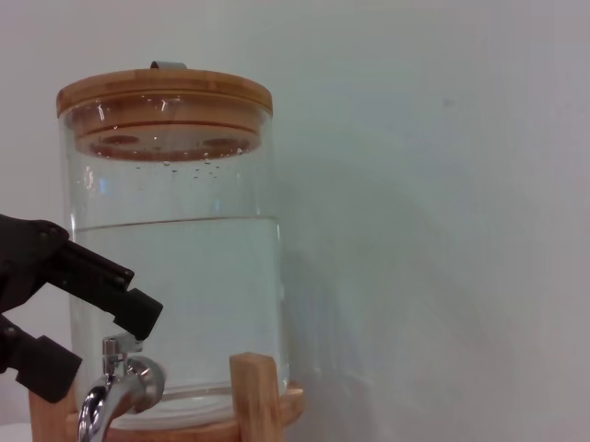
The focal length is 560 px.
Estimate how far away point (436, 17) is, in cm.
44.0
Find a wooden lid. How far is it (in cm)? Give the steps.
Pixel: (164, 92)
Opposite edges: (57, 112), (272, 112)
Size in the image = 272 − 57 = 215 px
Actual size ≈ 14.5 cm
Depth = focal length × actual size / size in the image = 560 × 14.5 / 215 = 37.8 cm
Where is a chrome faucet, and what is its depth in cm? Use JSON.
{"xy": [116, 389], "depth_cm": 31.6}
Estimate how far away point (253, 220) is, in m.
0.380
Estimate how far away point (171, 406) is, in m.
0.351
